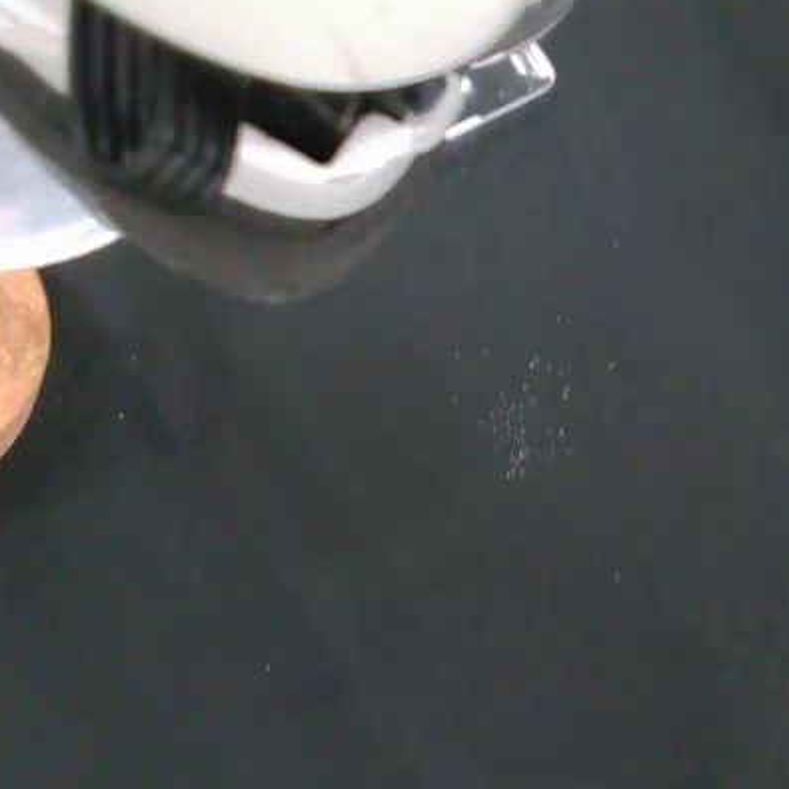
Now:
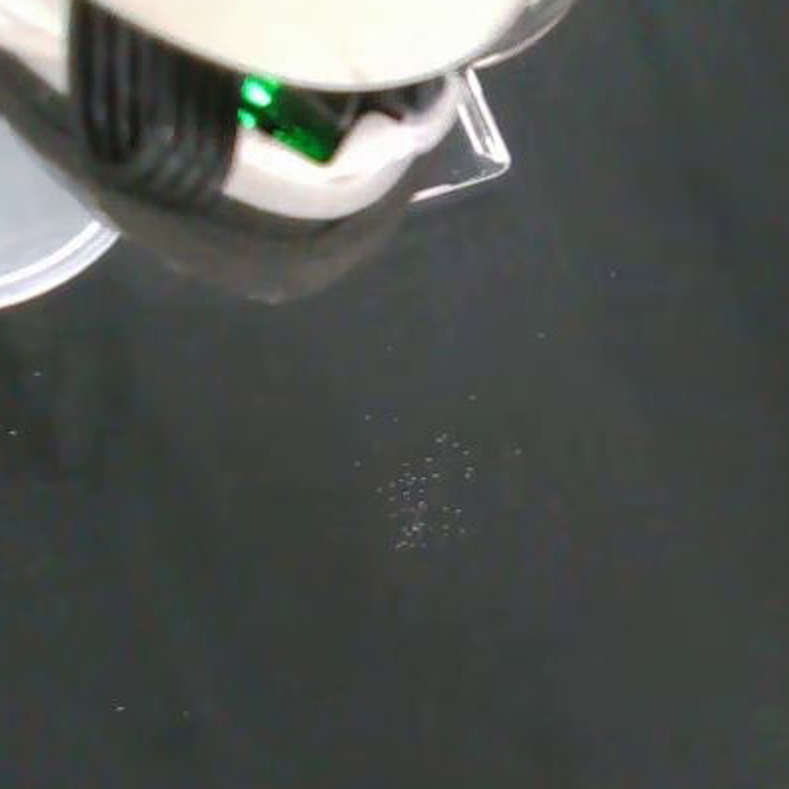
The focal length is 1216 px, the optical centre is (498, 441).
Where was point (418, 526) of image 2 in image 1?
[524, 452]
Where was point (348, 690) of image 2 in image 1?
[481, 619]
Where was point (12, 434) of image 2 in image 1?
[120, 416]
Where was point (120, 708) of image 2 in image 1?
[266, 663]
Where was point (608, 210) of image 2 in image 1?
[662, 112]
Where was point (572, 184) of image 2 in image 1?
[622, 91]
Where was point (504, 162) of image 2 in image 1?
[549, 77]
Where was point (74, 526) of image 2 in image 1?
[193, 496]
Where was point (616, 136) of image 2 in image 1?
[658, 36]
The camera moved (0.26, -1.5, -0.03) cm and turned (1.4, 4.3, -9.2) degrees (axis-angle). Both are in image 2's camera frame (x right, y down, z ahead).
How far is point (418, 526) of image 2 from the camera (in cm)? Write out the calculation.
Match in image 1: (524, 452)
Lens distortion: small
With the camera's turn undone = (524, 452) rotated by (-1.4, -4.3, 9.2) degrees = (429, 478)
Parallax in y = 478 - 526 = -48 px
Pixels from centre = 478 - 441 = 37 px
Depth = (focal length × move down - pixels from centre × move ahead) / parallax = (1216 × (-1.5) - 37 × (-0.03)) / (-48) = (-1824 - (-1.11)) / (-48) = -1822.89 / (-48) = 38.0 cm
